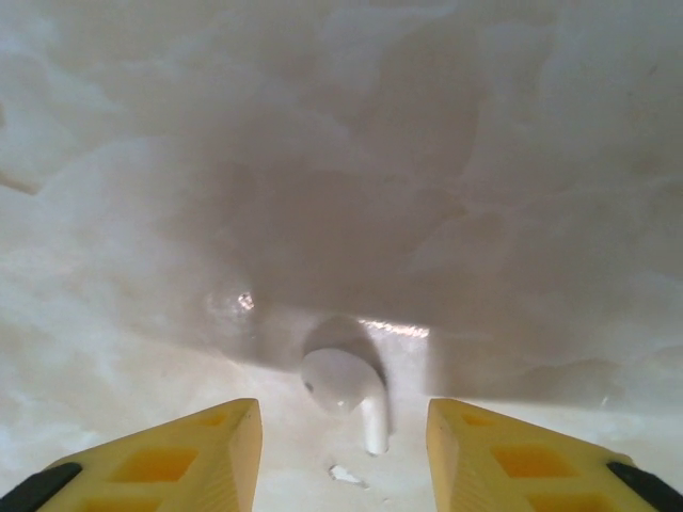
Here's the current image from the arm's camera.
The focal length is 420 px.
the loose earbud at [347, 385] depth (from camera) = 10.3 cm.
pixel [125, 164] distance to camera = 8.8 cm.
Euclidean the loose earbud at [347, 385]–the bench at [448, 160] = 5.8 cm.
range to the bench at [448, 160] = 7.9 cm.
pixel [281, 63] z-depth = 7.6 cm.
pixel [185, 250] camera distance = 9.5 cm.
pixel [565, 209] depth from viewpoint = 7.9 cm.
